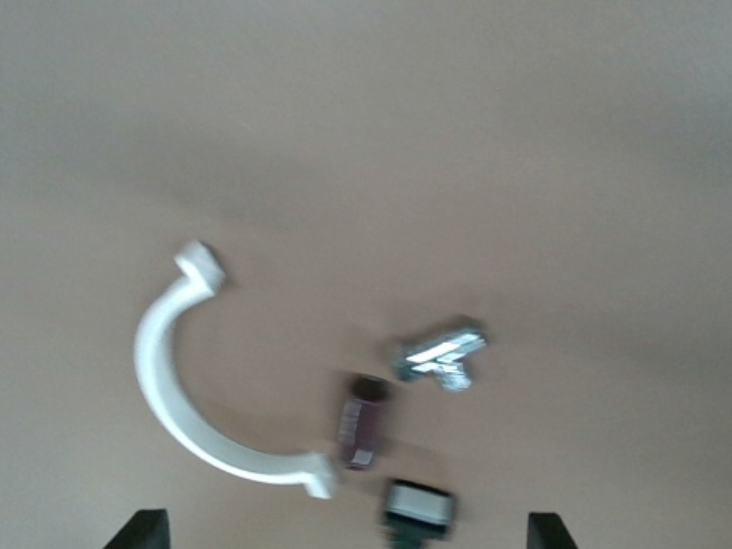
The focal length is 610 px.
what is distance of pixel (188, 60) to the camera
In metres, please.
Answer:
around 0.355 m
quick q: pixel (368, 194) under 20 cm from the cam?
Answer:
no
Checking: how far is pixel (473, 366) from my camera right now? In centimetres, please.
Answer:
around 39.1 cm
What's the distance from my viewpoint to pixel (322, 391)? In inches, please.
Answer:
around 16.7 in
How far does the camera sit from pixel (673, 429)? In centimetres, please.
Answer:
around 37.8 cm
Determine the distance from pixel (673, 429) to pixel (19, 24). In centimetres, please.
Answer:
around 47.0 cm
